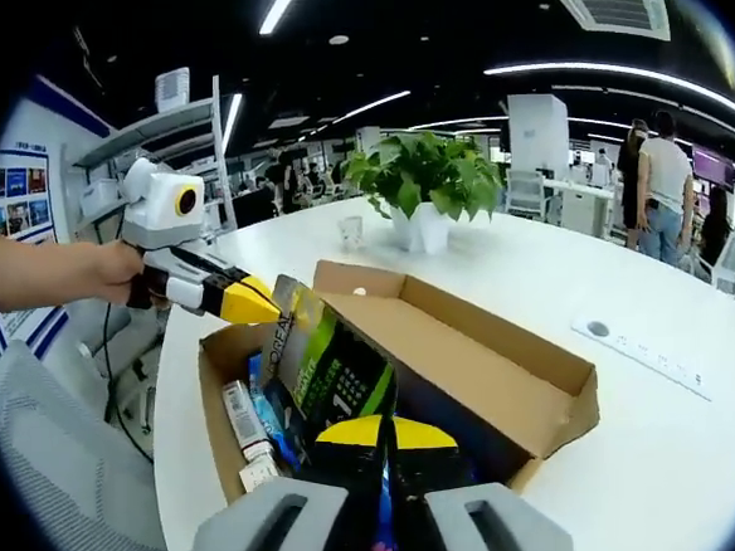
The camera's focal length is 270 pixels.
- Is the spot at <209, 302> less than 360 mm away from where the picture was taken? Reply YES or NO.
- YES.
- For the log: distance between the green pouch @ <330, 371> and the spot at <209, 302>?
- 112 mm.
- In this image, which is closer: the green pouch @ <330, 371> or the spot at <482, 367>?
- The green pouch @ <330, 371>.
- The spot at <288, 415> — depth?
- 183 mm.
- quick q: the spot at <350, 267> under 800 mm from the cam? Reply YES or NO.
- YES.
